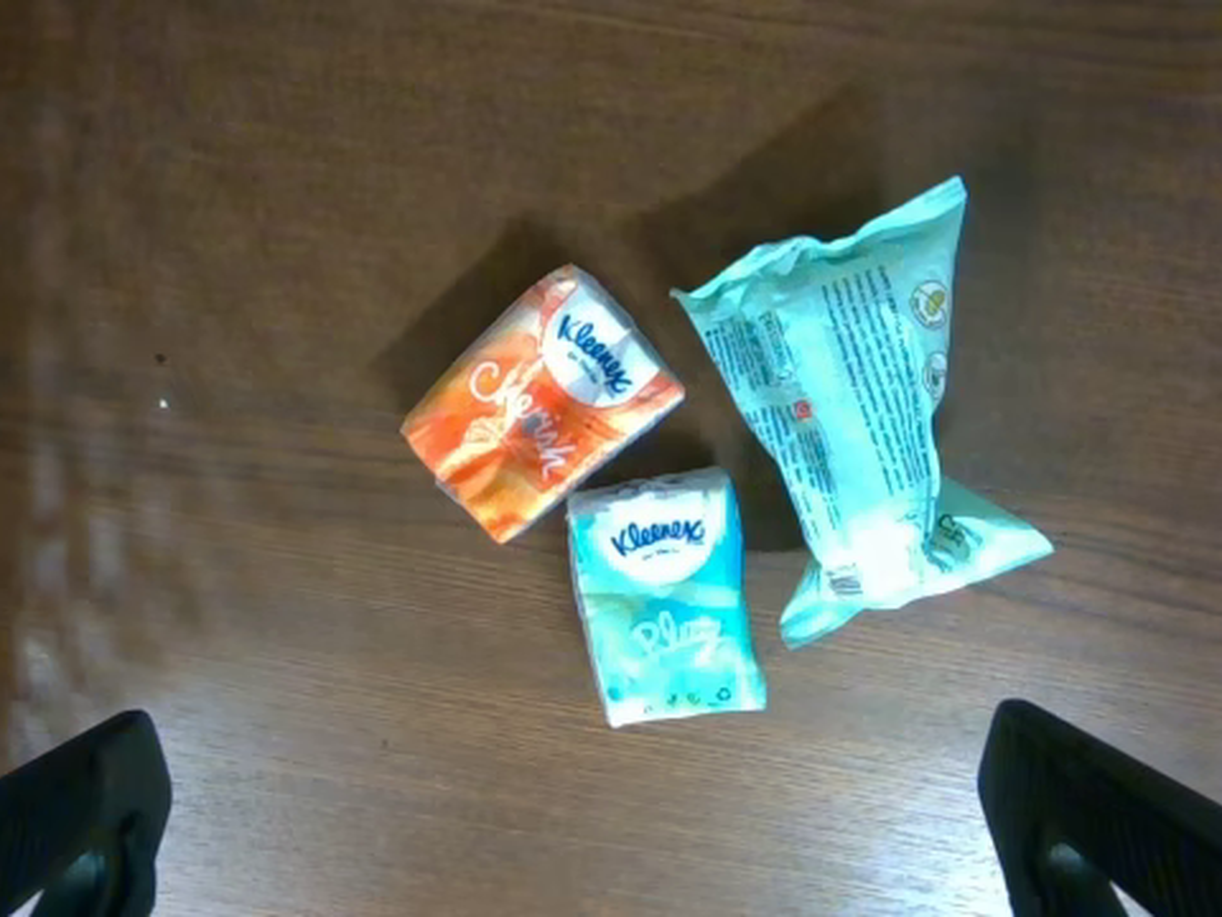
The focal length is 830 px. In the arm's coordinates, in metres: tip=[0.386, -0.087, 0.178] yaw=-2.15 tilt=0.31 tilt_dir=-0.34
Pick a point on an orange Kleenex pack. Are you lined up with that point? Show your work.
Orange Kleenex pack: pixel (558, 385)
Spot straight below the gripper: (618, 488)
Error right in the picture ≈ -0.018 m
Error up in the picture ≈ 0.031 m
Picture right, in the arm's axes = (cos(yaw), sin(yaw)) = (cos(-2.15), sin(-2.15)) = (-0.547, -0.837)
Picture up, in the arm's axes = (-sin(yaw), cos(yaw)) = (0.837, -0.547)
Move = error right × picture right + error up × picture up = -0.018 × (-0.547, -0.837) + 0.031 × (0.837, -0.547) = (0.036, -0.002) m
New position = tip + move = (0.386, -0.087) + (0.036, -0.002) = (0.422, -0.089) m
Length of the move = √(0.036² + (-0.002)²) = 0.036 m
Lined up (within 0.02 m)? 0.036 ≥ 0.02, so no
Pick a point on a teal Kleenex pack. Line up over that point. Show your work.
Teal Kleenex pack: pixel (655, 531)
Spot straight below the gripper: (618, 488)
Error right in the picture ≈ 0.013 m
Error up in the picture ≈ -0.012 m
Picture right, in the arm's axes = (cos(yaw), sin(yaw)) = (cos(-2.15), sin(-2.15)) = (-0.547, -0.837)
Picture up, in the arm's axes = (-sin(yaw), cos(yaw)) = (0.837, -0.547)
Move = error right × picture right + error up × picture up = 0.013 × (-0.547, -0.837) + (-0.012) × (0.837, -0.547) = (-0.017, -0.004) m
New position = tip + move = (0.386, -0.087) + (-0.017, -0.004) = (0.369, -0.091) m
Length of the move = √((-0.017)² + (-0.004)²) = 0.017 m
Lined up before moving (within 0.02 m)? 0.017 < 0.02, so yes
